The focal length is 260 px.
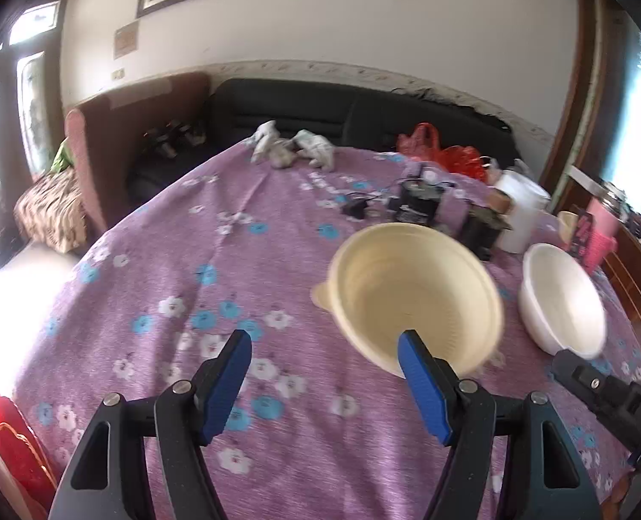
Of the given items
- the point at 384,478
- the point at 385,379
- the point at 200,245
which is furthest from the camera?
the point at 200,245

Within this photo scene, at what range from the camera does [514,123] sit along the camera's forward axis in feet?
3.821

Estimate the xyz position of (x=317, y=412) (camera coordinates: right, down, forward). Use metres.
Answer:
(-0.002, 0.103, 0.156)

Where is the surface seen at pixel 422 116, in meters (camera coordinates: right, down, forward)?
(0.520, -0.746, 1.134)

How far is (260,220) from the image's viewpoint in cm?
31.4

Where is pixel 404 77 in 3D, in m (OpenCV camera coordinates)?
(0.481, -1.072, 1.200)

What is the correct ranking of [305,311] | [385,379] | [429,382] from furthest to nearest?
1. [305,311]
2. [385,379]
3. [429,382]

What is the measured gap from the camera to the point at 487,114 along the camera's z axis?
47.02 inches

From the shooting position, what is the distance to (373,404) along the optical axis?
16.3 cm

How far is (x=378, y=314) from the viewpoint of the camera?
22.1 centimetres

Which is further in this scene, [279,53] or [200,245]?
[279,53]

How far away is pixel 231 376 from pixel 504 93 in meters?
1.883

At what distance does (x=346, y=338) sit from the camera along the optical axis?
0.669ft

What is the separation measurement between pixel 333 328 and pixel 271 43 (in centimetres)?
171.4

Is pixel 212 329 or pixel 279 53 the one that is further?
pixel 279 53

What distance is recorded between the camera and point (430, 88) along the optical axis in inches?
47.40

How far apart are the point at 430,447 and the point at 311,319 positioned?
140 mm

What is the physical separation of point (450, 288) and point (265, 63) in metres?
1.686

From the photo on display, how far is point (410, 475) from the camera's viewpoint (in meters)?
0.121

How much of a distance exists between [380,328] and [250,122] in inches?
55.55

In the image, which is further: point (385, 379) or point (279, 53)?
point (279, 53)

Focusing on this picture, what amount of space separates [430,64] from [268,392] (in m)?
1.696

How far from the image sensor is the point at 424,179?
320 millimetres
